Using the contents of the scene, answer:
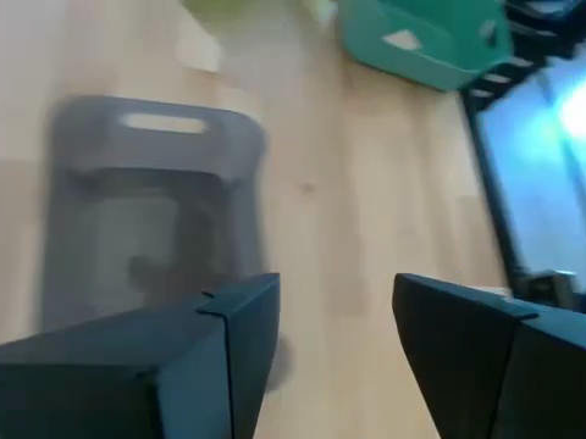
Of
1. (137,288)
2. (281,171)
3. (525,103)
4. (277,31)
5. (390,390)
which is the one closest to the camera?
(137,288)

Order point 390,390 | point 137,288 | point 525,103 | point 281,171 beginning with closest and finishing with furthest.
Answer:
point 137,288 → point 390,390 → point 281,171 → point 525,103

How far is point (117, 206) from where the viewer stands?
0.324m

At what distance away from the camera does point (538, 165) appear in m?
1.950

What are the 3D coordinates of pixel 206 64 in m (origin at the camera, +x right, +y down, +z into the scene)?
(-0.088, -0.160, 0.408)

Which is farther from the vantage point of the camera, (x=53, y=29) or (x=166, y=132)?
(x=53, y=29)

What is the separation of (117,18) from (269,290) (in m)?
0.402

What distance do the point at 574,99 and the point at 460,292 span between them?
9.459 feet

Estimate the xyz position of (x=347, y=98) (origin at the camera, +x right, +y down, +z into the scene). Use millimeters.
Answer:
(64, -143, 464)

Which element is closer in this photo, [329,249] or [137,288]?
[137,288]

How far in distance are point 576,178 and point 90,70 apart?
235.9 centimetres

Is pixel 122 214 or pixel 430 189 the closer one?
pixel 122 214

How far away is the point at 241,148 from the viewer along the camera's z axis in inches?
12.51

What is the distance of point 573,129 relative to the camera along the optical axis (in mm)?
2185

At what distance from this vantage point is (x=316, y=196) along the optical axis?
39.9 cm

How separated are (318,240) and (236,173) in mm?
102

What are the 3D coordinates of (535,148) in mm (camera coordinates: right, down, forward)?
(1252, -369, 1999)

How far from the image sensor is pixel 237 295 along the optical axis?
3.09 inches

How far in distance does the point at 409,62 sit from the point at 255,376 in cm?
48.4

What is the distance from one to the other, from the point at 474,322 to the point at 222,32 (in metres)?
0.437

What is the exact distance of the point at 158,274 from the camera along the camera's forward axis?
31.7cm

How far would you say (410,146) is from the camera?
476 mm

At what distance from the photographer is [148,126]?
30.0 centimetres
